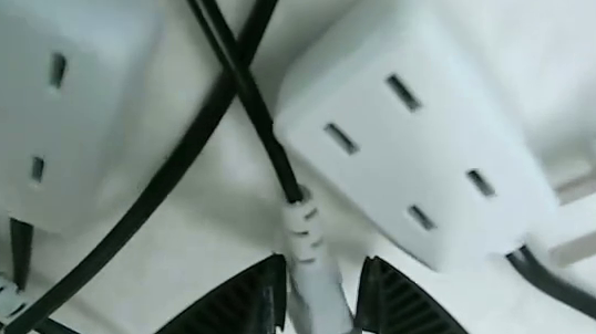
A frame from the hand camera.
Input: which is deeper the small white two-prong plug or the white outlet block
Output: small white two-prong plug
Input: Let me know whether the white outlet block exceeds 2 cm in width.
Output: Yes.
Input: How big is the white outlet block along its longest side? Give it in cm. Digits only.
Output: 5.5
